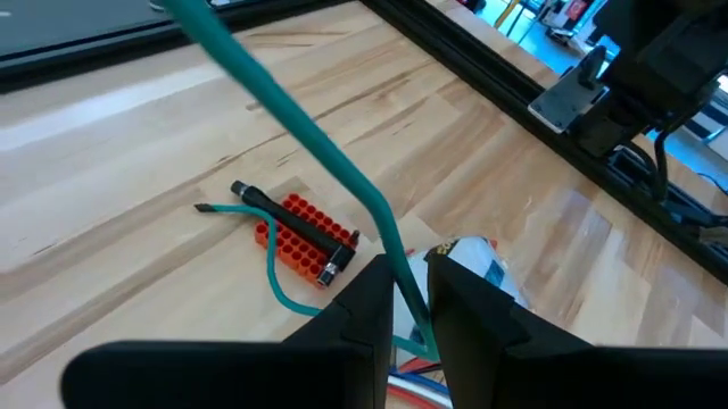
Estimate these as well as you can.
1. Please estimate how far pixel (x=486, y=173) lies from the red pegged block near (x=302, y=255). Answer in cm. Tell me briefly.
Estimated: 22.4 centimeters.
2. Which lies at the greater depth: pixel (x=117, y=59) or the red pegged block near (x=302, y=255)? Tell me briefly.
I think pixel (x=117, y=59).
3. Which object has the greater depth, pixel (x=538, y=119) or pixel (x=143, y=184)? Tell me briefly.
Pixel (x=538, y=119) lies farther out.
